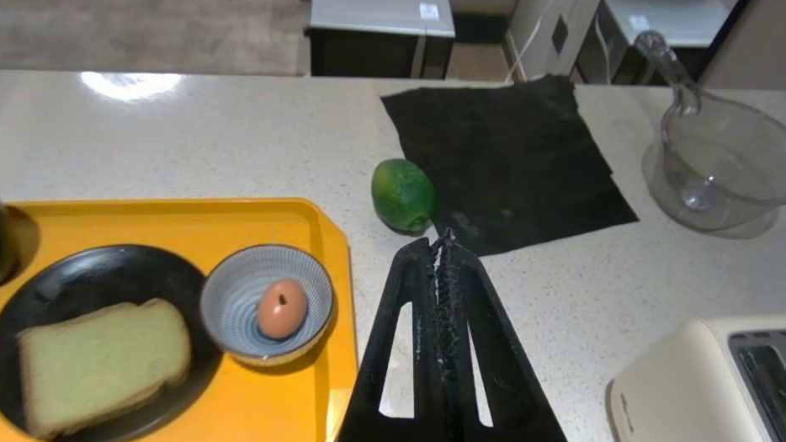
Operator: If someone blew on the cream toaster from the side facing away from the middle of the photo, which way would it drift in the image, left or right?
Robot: Left.
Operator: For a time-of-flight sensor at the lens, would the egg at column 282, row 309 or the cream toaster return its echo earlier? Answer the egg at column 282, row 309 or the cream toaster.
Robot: The cream toaster.
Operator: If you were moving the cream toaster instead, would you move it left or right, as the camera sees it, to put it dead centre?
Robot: Left.
